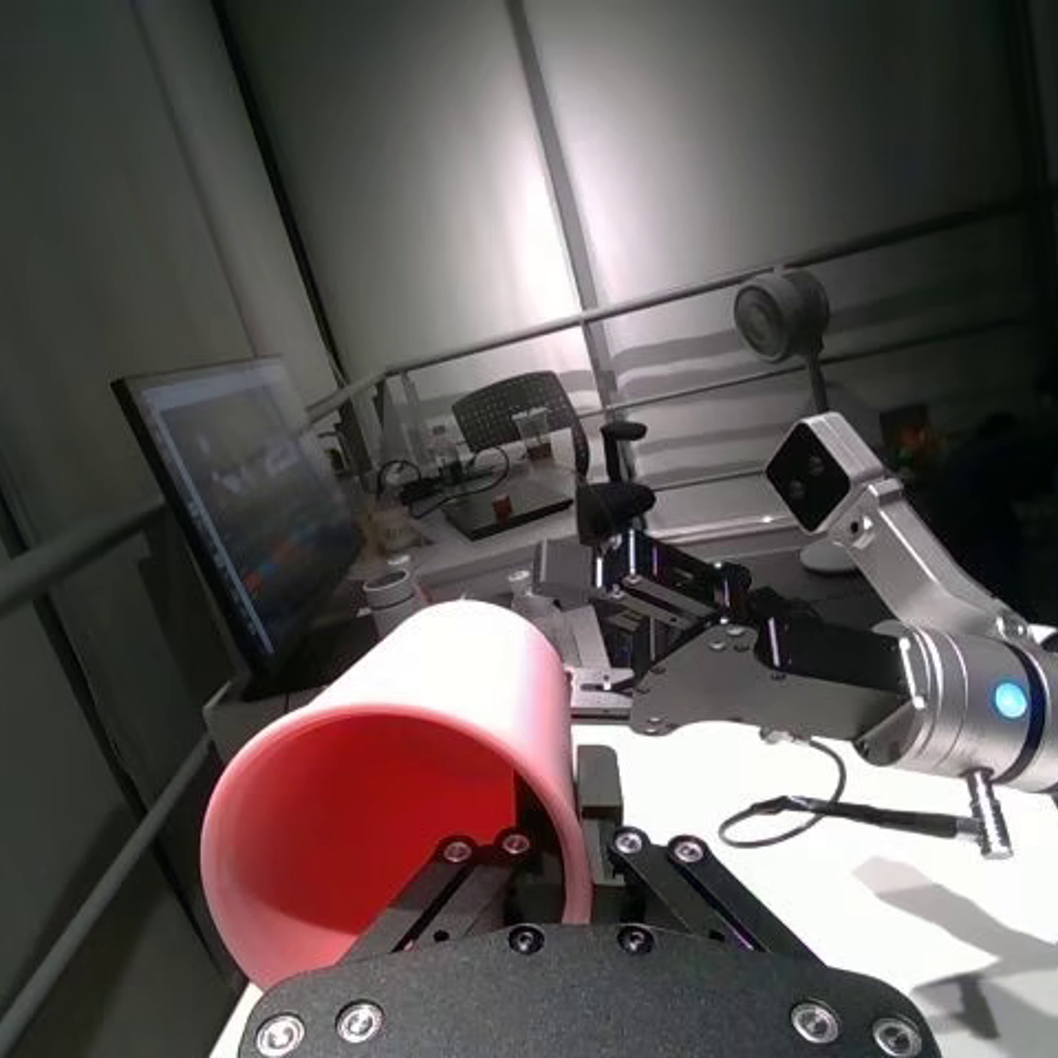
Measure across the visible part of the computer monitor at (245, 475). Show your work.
Physical span ≈ 35.4 cm
Opposite edges: (196, 371), (313, 616)
Span in the image = √((313 − 196)² + (616 − 371)²) = 272 px
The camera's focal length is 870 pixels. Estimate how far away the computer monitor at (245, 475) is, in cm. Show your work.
Distance from the camera = focal length × physical span ÷ span in the image = 870 × 35.4 ÷ 272 = 113.2 cm
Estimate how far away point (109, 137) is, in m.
1.863
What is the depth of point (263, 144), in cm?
304.3
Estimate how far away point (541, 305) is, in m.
3.130
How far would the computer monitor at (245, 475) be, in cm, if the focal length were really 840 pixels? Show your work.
Distance from the camera = focal length × physical span ÷ span in the image = 840 × 35.4 ÷ 272 = 109.3 cm
